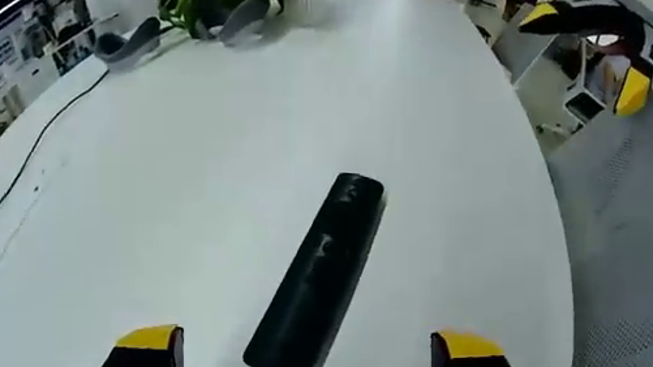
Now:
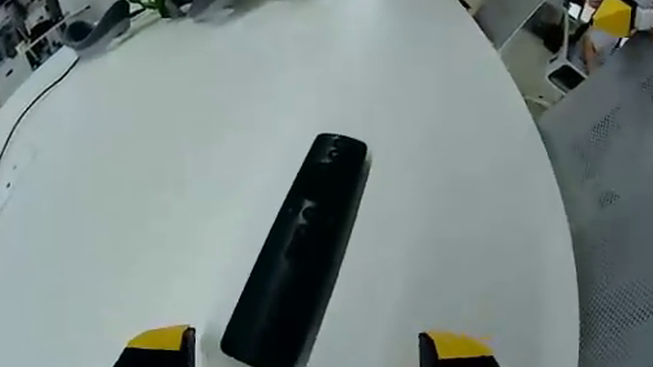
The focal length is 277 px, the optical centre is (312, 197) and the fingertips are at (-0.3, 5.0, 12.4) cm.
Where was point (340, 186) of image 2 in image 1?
[357, 223]
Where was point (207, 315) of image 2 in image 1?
[232, 328]
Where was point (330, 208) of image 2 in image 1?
[347, 242]
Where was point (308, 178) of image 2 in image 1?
[328, 216]
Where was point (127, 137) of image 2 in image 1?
[157, 157]
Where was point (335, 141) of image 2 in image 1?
[355, 180]
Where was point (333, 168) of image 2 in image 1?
[351, 207]
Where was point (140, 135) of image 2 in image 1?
[170, 157]
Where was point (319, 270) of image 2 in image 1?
[336, 296]
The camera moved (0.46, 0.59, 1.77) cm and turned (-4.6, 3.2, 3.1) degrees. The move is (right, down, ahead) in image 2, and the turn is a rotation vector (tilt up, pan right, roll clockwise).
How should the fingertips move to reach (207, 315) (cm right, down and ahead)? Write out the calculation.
In image 1: (232, 328)
Lens distortion: too large to triangulate
Depth by eye ≈ 13.3 cm
Right of the camera ≈ -5.7 cm
Down from the camera ≈ 6.4 cm
From the fingertips = (right, down, depth) − fingertips = (-5.7, 6.4, 13.3) − (-0.3, 5.0, 12.4) = (-5.4, 1.4, 0.9) cm
Is that point where the fingertips would close? no
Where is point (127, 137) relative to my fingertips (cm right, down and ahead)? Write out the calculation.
In image 1: (157, 157)
Lens distortion: too large to triangulate
Depth by eye ≈ 21.3 cm
Right of the camera ≈ -17.5 cm
Down from the camera ≈ -5.7 cm
From the fingertips = (right, down, depth) − fingertips = (-17.5, -5.7, 21.3) − (-0.3, 5.0, 12.4) = (-17.2, -10.7, 8.9) cm
Is that point where the fingertips would close? no
